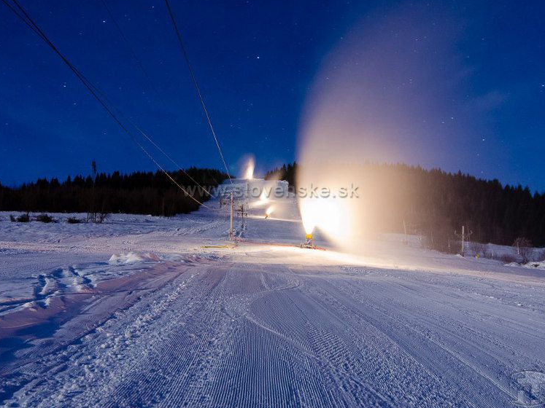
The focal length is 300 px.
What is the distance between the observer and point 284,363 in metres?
2.80

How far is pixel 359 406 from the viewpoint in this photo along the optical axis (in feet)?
7.03

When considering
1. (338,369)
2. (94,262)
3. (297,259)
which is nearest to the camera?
(338,369)

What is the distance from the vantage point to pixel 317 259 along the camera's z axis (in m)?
17.0

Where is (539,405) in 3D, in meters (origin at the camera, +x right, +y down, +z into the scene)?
(2.00, 1.52, 2.26)

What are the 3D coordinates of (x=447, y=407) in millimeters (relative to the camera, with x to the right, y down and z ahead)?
(1265, 1477, 2177)

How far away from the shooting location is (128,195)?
223ft

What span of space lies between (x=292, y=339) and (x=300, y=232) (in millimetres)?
35224

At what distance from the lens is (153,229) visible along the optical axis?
108 ft

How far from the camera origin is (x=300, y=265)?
12657 mm

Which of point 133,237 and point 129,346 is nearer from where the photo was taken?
point 129,346

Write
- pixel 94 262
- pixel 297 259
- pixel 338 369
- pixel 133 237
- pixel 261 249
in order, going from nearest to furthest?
pixel 338 369 → pixel 94 262 → pixel 297 259 → pixel 261 249 → pixel 133 237

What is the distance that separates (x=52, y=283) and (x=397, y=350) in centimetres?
623

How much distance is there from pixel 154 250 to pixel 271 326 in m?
15.6

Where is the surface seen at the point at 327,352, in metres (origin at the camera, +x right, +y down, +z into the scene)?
(0.57, 1.54, 3.11)

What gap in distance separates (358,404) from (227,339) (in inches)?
65.2

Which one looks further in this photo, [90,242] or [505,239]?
[505,239]

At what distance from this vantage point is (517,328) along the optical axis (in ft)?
14.1

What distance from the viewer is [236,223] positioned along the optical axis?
4323 centimetres

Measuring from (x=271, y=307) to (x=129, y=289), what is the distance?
2.89m

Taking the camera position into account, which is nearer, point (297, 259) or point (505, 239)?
point (297, 259)

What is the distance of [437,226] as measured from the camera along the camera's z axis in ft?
211

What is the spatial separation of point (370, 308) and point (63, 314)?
467 cm
